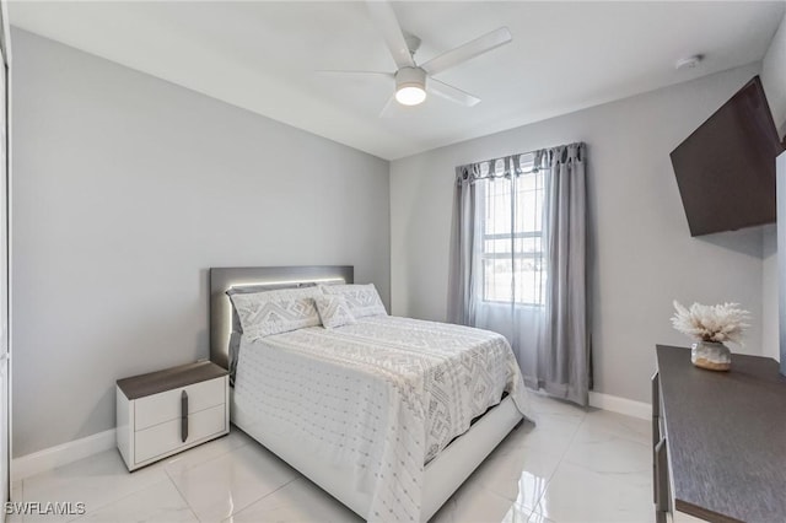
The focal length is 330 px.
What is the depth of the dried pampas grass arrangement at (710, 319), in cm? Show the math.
Edge pixels: (670, 319), (750, 322)
Physical size ≈ 35.3 cm
Size in the image = sqrt((750 - 670)^2 + (322 - 319)^2) = 80 px
Distance from the camera = focal length * physical size / size in the image = 330 * 35.3 / 80 = 145.6 cm
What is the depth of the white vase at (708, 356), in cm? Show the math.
Edge pixels: (690, 356), (731, 356)
Physical size ≈ 17.2 cm
Size in the image = 731 - 690 = 41 px
Distance from the camera = focal length * physical size / size in the image = 330 * 17.2 / 41 = 138.4 cm
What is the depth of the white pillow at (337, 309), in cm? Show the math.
Edge pixels: (328, 294), (339, 327)
Physical size ≈ 30.0 cm
Size in the image = sqrt((339 - 328)^2 + (327 - 294)^2) = 35 px
Distance from the camera = focal length * physical size / size in the image = 330 * 30.0 / 35 = 282.9 cm
